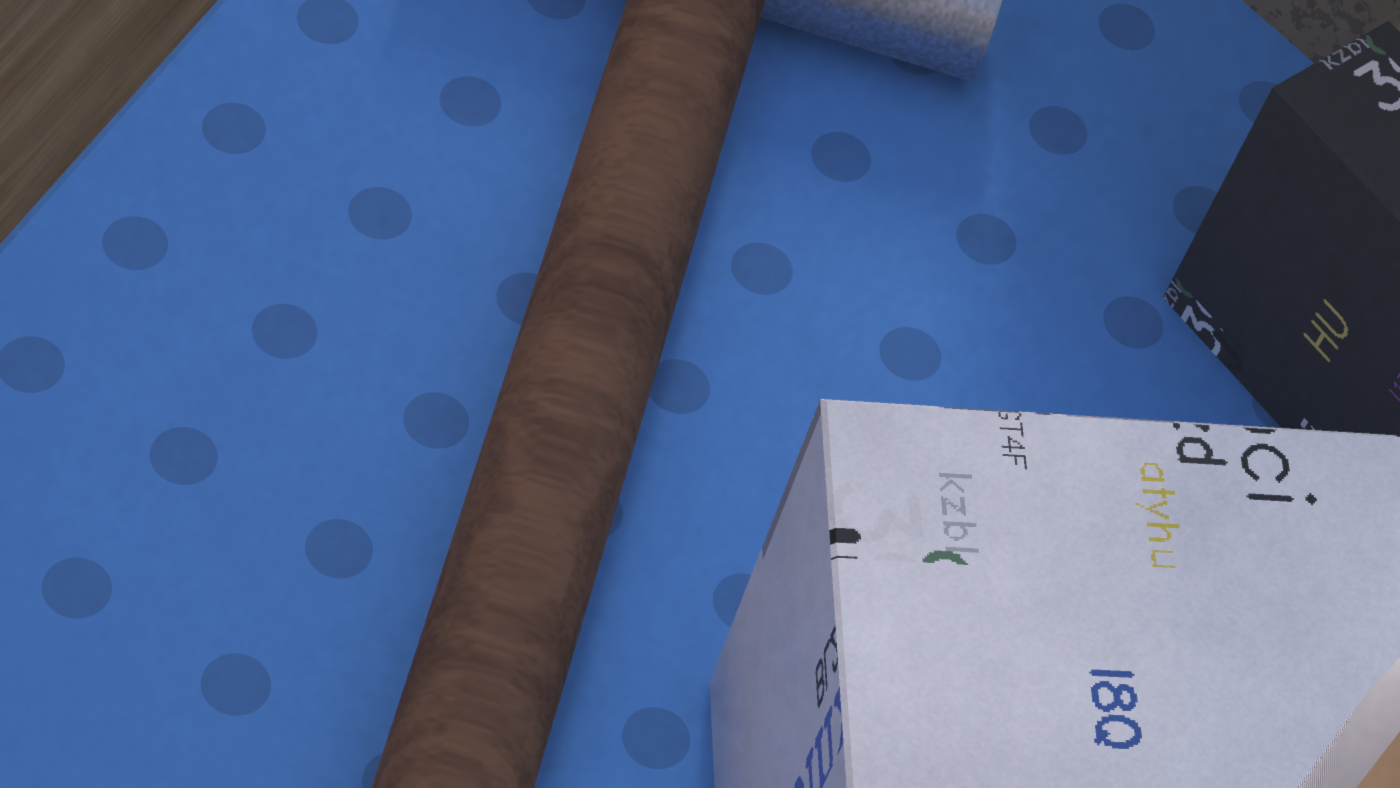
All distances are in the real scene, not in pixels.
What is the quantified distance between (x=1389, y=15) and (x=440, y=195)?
18.7 cm

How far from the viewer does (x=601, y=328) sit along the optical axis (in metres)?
0.60

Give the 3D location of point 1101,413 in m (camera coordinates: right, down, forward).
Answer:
(0.074, 0.004, 0.638)

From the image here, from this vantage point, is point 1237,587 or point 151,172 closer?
point 1237,587

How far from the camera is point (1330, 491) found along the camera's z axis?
0.52 meters

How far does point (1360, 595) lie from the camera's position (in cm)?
51.5

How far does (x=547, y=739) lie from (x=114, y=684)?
72 mm

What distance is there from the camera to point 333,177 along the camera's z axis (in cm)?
63.5

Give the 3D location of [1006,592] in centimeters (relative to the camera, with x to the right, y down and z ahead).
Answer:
(4.4, 2.9, 50.4)

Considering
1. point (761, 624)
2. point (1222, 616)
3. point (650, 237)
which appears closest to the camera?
point (1222, 616)

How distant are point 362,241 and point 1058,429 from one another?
16.1 centimetres

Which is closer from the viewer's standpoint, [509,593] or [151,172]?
[509,593]

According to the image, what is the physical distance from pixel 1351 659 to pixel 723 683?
116 millimetres

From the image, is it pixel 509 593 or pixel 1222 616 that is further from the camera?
pixel 509 593

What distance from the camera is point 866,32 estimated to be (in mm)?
659

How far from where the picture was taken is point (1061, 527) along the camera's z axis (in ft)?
1.68

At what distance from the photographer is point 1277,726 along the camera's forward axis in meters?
0.50

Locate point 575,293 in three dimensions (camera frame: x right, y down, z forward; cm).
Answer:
(-2.2, -1.7, 60.2)

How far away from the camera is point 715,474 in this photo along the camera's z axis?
2.021 ft

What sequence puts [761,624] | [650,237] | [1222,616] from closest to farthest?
1. [1222,616]
2. [761,624]
3. [650,237]

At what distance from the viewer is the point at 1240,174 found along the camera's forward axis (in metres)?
0.62

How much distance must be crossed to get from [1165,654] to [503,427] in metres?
0.14

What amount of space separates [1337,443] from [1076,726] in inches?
2.69
